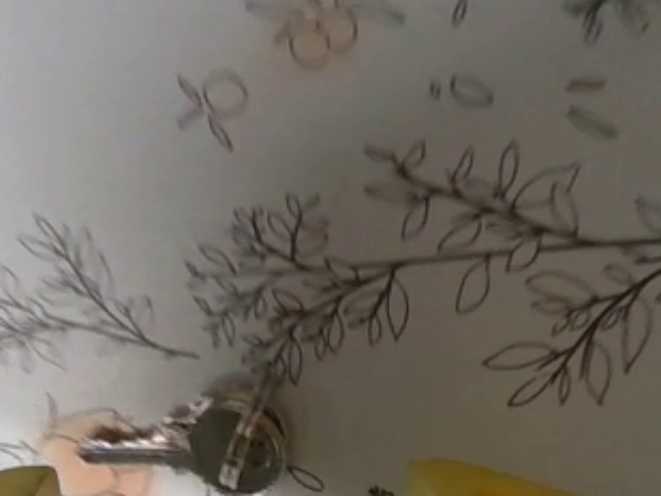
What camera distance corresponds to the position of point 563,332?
0.105 meters

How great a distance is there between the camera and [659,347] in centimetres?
10.4

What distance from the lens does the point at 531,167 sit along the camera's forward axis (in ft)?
0.335

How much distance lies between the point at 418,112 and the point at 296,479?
5.2cm

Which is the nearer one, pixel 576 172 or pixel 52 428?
pixel 576 172

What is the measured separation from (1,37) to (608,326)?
0.088m

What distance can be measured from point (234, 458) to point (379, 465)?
0.019m

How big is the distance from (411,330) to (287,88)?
0.113 ft

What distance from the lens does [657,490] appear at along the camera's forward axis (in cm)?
10.7

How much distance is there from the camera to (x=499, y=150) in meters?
0.102

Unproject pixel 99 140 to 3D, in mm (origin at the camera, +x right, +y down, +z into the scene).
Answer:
(-32, -15, 112)

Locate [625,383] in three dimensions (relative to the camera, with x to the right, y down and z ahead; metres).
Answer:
(0.034, 0.016, 0.105)

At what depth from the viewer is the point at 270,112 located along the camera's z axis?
0.349 feet

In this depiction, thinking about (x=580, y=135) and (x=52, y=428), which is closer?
(x=580, y=135)

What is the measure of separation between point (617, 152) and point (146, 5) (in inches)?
2.40

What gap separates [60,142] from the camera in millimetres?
113

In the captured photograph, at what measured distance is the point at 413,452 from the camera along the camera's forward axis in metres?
0.112

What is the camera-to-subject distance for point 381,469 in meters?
0.113

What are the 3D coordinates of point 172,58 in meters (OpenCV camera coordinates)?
(-0.021, -0.025, 0.107)

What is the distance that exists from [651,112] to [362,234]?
3.6 centimetres
